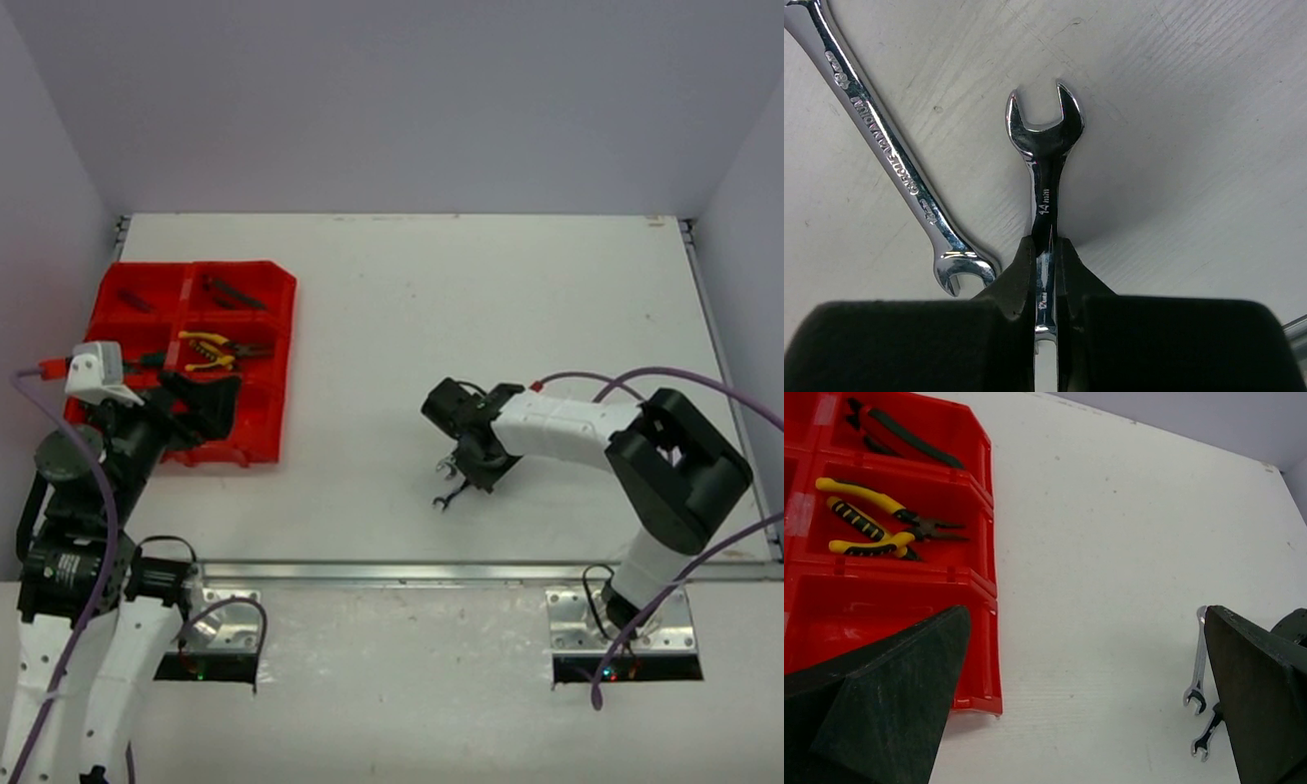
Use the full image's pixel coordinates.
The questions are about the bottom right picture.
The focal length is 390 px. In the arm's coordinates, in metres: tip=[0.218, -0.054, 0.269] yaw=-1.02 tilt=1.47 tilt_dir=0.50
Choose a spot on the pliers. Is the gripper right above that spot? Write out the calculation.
Pliers: at (873, 524)
Spot straight below the gripper: (954, 735)
Offset right in the picture ≈ -0.118 m
Offset up in the picture ≈ 0.172 m
Picture right, in the arm's axes = (cos(yaw), sin(yaw)) = (cos(-1.02), sin(-1.02)) = (0.523, -0.852)
Picture up, in the arm's axes = (-sin(yaw), cos(yaw)) = (0.852, 0.523)
Move = offset right × picture right + offset up × picture up = -0.118 × (0.523, -0.852) + 0.172 × (0.852, 0.523) = (0.085, 0.190) m
New position = tip + move = (0.218, -0.054) + (0.085, 0.190) = (0.303, 0.136) m
Distance to move = √(0.085² + 0.190²) = 0.208 m
Lined up (within 0.02 m)? 0.208 ≥ 0.02, so no
